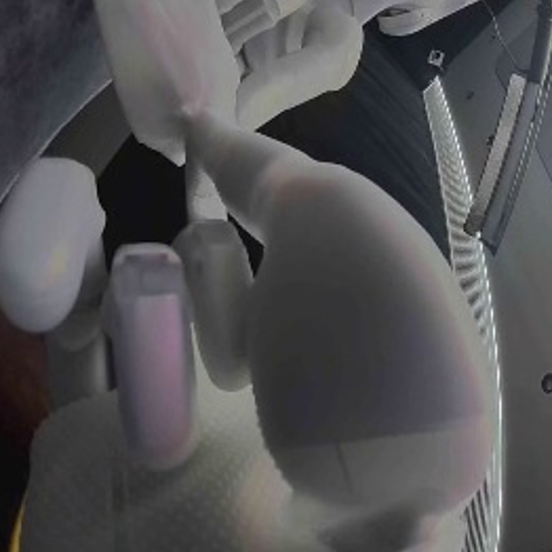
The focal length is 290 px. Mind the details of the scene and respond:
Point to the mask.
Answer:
(152, 28)

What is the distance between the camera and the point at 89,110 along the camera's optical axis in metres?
0.23

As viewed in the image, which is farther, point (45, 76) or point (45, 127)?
point (45, 127)

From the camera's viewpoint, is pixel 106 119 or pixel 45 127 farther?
pixel 106 119

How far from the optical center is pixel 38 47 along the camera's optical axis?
11.2 cm

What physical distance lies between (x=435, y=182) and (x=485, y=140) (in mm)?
460

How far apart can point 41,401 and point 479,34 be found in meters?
3.04

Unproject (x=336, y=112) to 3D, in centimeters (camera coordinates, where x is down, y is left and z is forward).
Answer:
(-69.1, -33.0, 138.6)

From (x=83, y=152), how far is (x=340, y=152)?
4.065 ft

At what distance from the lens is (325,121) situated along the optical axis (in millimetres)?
1320

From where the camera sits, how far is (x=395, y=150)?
5.202 ft

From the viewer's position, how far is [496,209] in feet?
1.88

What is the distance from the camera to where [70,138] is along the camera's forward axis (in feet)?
0.71

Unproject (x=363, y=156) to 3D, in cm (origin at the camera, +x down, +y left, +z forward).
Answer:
(-49.6, -47.1, 140.3)

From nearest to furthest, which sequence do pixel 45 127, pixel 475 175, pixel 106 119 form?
pixel 45 127 → pixel 106 119 → pixel 475 175

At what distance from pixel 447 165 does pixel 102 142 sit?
2.17 m

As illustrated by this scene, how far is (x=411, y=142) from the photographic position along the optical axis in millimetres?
1750

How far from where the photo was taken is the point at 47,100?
15.0 cm
